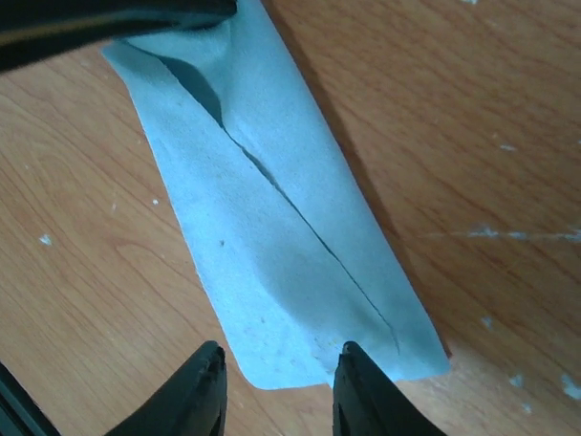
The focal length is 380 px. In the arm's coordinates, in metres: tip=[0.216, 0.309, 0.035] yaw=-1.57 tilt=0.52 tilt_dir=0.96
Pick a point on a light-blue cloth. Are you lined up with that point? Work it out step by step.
Light-blue cloth: pixel (301, 274)
Where the gripper would land: (314, 317)
Gap right in the picture ≈ -0.005 m
Gap up in the picture ≈ 0.013 m
Picture right, in the arm's axes = (cos(yaw), sin(yaw)) = (cos(-1.57), sin(-1.57)) = (0.001, -1.000)
Picture up, in the arm's axes = (-sin(yaw), cos(yaw)) = (1.000, 0.001)
Move = gap right * picture right + gap up * picture up = -0.005 * (0.001, -1.000) + 0.013 * (1.000, 0.001) = (0.013, 0.005) m
New position = tip + move = (0.216, 0.309) + (0.013, 0.005) = (0.229, 0.314) m
Distance to move = sqrt(0.013^2 + 0.005^2) = 0.014 m
Lined up (within 0.02 m)? 0.014 < 0.02, so yes
